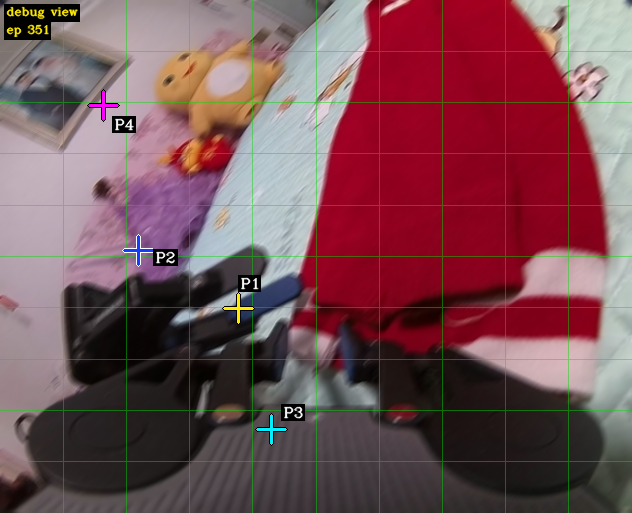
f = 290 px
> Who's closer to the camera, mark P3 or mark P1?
Mark P3
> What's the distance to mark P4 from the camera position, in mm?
1165 millimeters
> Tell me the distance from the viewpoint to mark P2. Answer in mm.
1094 millimeters
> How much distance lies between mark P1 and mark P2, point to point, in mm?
1132 millimeters
